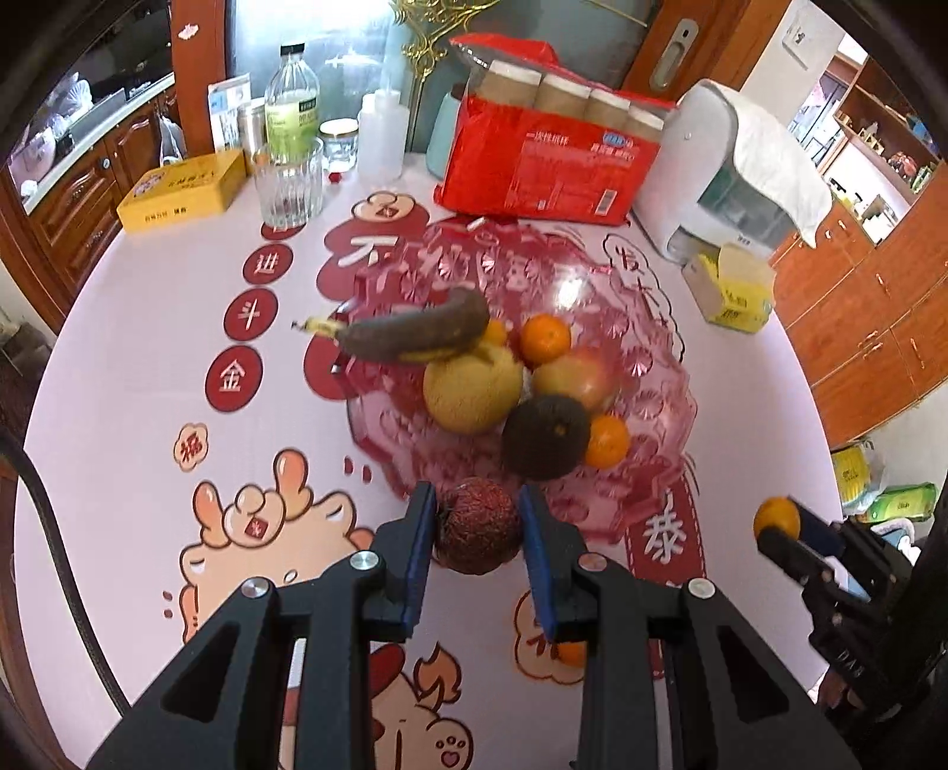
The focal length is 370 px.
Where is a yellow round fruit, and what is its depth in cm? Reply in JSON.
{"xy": [470, 388], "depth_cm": 22.8}
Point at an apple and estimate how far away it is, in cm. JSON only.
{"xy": [577, 376], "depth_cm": 25.5}
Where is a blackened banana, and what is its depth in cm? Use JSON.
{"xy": [414, 331], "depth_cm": 20.6}
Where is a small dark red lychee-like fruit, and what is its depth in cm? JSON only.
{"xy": [479, 526], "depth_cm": 10.6}
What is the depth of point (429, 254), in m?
0.284
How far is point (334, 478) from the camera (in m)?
0.247
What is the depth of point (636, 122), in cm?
32.7
